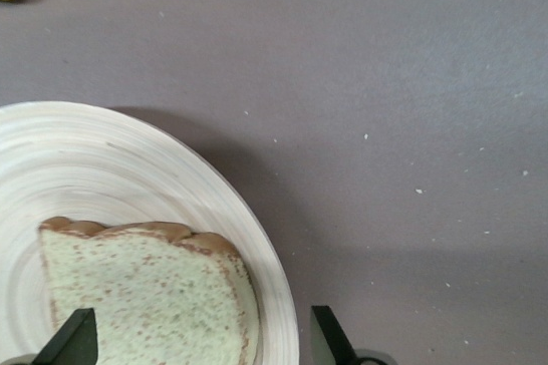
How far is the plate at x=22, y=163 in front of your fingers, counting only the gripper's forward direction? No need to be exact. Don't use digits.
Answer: Nine centimetres
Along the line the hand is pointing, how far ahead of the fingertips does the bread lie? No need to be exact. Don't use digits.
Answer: Six centimetres
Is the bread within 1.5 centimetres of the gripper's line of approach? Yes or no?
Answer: No
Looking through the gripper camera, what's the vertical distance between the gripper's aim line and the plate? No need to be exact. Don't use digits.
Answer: Six centimetres up
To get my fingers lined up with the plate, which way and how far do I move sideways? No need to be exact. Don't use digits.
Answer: Twelve centimetres to the left
